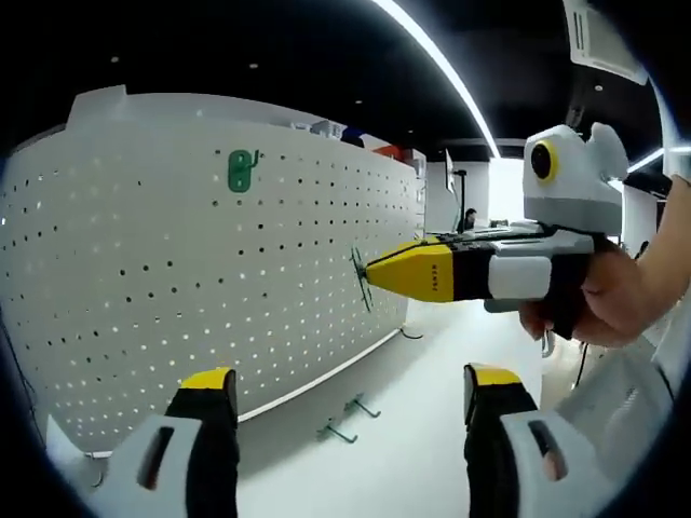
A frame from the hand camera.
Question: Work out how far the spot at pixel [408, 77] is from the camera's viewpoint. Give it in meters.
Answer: 2.145 meters.

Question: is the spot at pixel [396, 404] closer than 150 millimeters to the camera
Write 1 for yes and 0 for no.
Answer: 0

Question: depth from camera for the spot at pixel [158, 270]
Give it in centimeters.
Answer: 15.6 centimeters.

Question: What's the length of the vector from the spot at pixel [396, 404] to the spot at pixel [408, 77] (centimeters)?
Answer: 329.0 centimeters.

